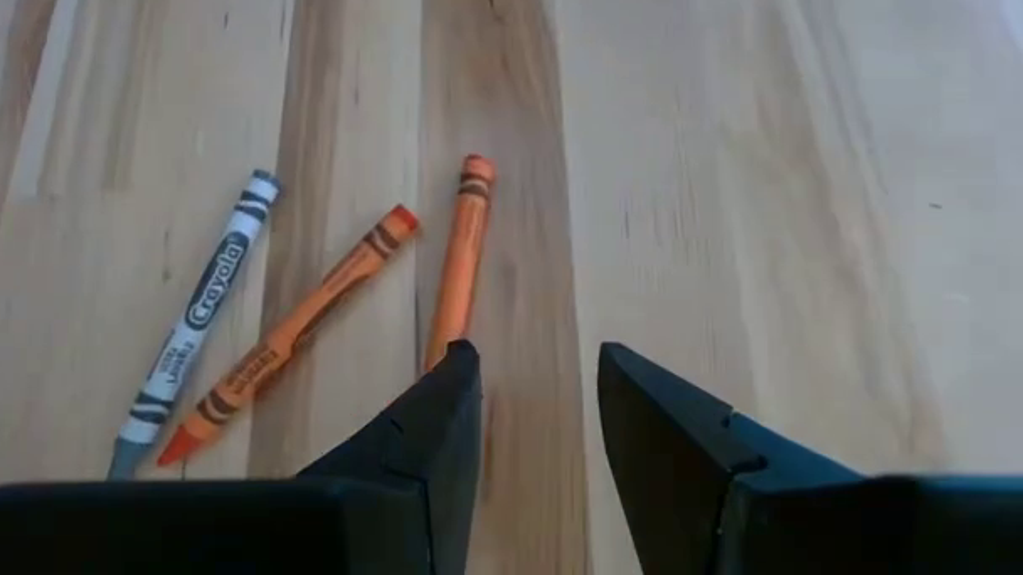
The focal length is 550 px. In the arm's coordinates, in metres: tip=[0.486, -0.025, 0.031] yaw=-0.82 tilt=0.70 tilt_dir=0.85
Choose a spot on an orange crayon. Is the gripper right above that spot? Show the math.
Orange crayon: pixel (460, 273)
Spot straight below the gripper: (546, 388)
Error right in the image ≈ -0.022 m
Error up in the image ≈ 0.030 m
Image right, in the arm's axes = (cos(yaw), sin(yaw)) = (cos(-0.82), sin(-0.82)) = (0.682, -0.731)
Image up, in the arm's axes = (-sin(yaw), cos(yaw)) = (0.731, 0.682)
Move = error right × image right + error up × image up = -0.022 × (0.682, -0.731) + 0.030 × (0.731, 0.682) = (0.007, 0.037) m
New position = tip + move = (0.486, -0.025) + (0.007, 0.037) = (0.493, 0.012) m
Distance to move = √(0.007² + 0.037²) = 0.038 m
Lined up (within 0.02 m)? 0.038 ≥ 0.02, so no
